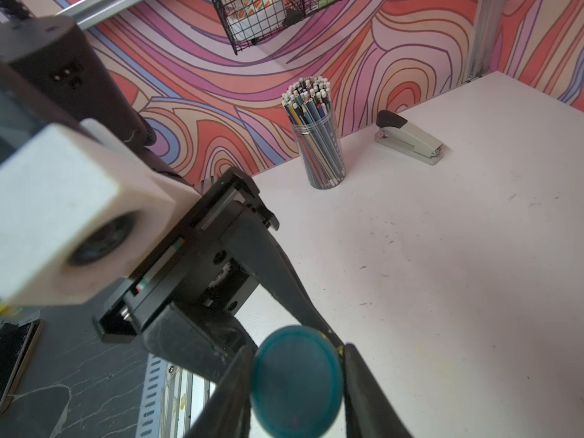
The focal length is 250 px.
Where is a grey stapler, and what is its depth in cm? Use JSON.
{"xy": [400, 134], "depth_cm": 49.7}
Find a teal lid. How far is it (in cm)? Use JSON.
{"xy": [298, 375], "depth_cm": 8.5}
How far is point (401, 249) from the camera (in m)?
0.39
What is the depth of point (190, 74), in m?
0.52
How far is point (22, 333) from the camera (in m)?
0.52
